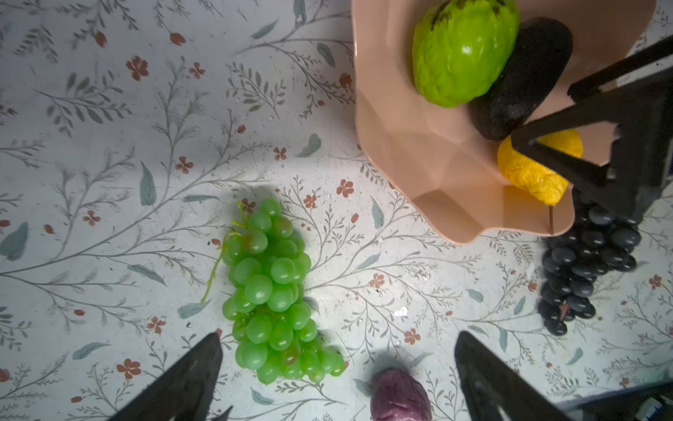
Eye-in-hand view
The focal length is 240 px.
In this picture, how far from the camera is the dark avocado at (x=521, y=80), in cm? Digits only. 18.4
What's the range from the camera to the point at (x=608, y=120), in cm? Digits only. 11.1
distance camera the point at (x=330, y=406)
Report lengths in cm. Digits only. 25.7
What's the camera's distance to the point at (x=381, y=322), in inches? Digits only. 10.0
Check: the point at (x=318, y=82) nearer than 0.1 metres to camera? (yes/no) no
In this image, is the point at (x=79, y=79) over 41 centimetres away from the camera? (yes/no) no
